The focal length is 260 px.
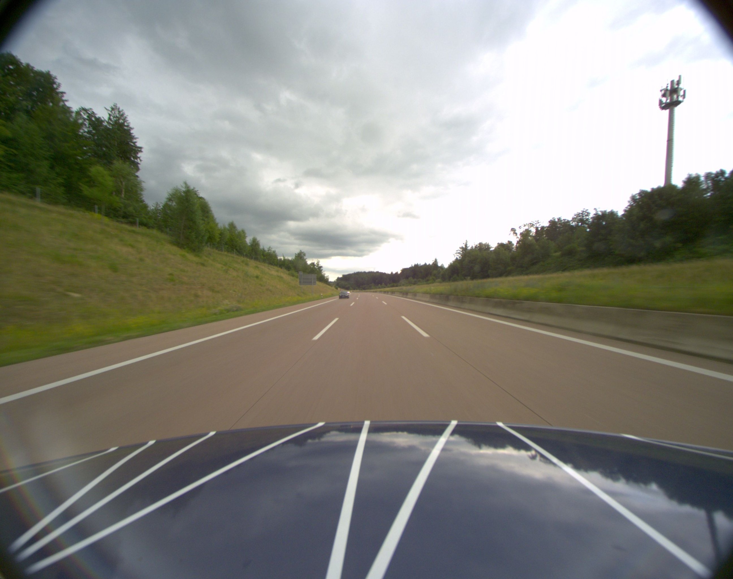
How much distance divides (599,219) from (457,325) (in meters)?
61.9

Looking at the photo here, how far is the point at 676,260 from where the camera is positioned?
37.0 metres

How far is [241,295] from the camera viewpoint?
29.4 m

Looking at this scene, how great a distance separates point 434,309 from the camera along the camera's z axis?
1879 centimetres

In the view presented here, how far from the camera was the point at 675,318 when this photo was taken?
5643 mm

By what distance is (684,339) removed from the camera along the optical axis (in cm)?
533

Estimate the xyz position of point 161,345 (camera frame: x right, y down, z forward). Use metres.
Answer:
(-6.91, 1.78, 8.60)

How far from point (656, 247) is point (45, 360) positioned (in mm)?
66026

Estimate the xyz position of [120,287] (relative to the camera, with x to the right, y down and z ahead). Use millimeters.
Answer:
(-16173, -352, 16854)

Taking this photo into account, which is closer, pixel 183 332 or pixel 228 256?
pixel 183 332

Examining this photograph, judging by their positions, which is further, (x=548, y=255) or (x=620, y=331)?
(x=548, y=255)

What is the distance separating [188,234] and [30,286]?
26890 mm

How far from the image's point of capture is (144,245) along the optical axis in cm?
2843

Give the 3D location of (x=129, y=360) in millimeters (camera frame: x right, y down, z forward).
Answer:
(-6271, 1787, 6764)

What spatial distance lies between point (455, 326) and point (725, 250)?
156 feet

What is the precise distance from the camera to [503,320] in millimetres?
11986

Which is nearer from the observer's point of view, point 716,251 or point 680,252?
point 716,251

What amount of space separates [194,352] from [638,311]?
39.4 feet

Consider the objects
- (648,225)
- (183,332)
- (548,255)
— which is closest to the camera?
(183,332)

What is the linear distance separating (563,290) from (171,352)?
14.5 m

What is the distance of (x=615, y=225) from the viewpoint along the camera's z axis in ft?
162

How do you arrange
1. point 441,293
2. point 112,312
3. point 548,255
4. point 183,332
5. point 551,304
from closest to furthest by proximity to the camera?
1. point 551,304
2. point 183,332
3. point 112,312
4. point 441,293
5. point 548,255

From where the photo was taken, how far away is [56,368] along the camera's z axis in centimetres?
622
